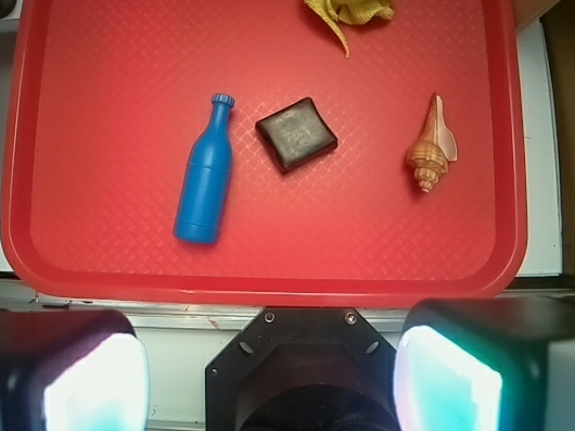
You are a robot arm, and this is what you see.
Q1. what is distance of the point at (334, 400) to the camera
Give it in centimeters. Reply in plain English.
A1. 18.4 cm or so.

Q2. Distance of the point at (358, 40) from the lens? Give it in centimeters. Reply in plain English.
A2. It's about 28.7 cm away.

Q3. Can you tell how far the point at (397, 36) is from the camera? Give it in centimeters. Reply in plain English.
A3. Roughly 28.9 cm from the viewpoint.

